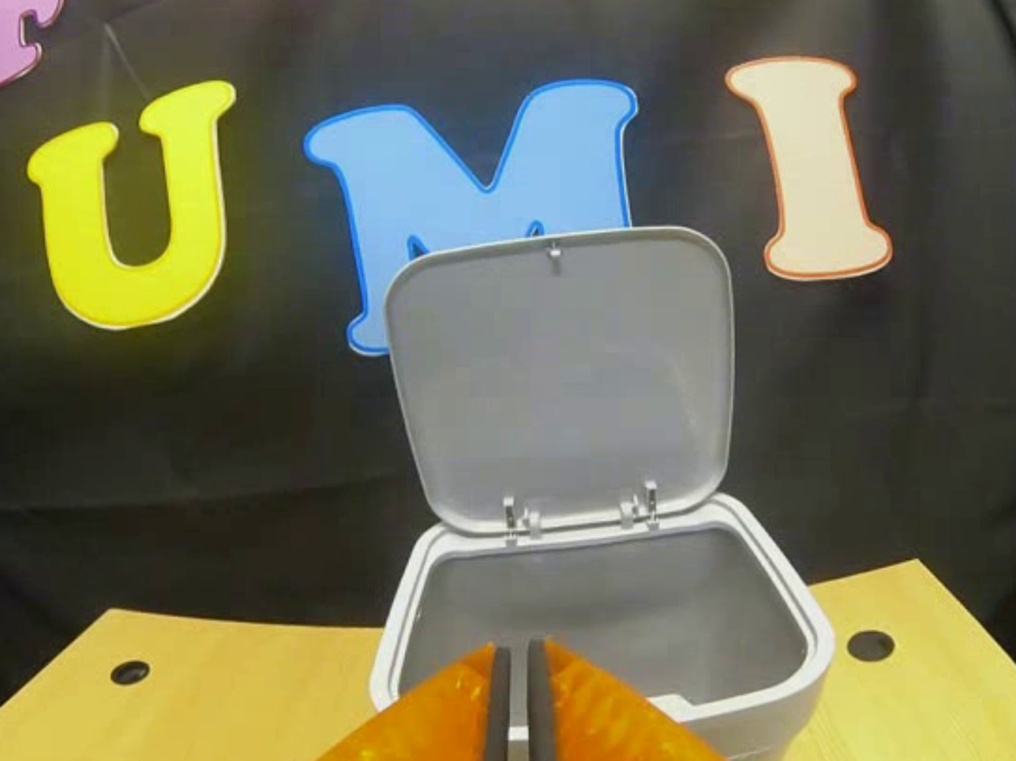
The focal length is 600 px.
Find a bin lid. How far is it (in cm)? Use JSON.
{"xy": [559, 332], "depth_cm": 34.3}
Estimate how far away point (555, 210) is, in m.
0.59
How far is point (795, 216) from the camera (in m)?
0.60
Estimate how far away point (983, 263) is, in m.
0.58
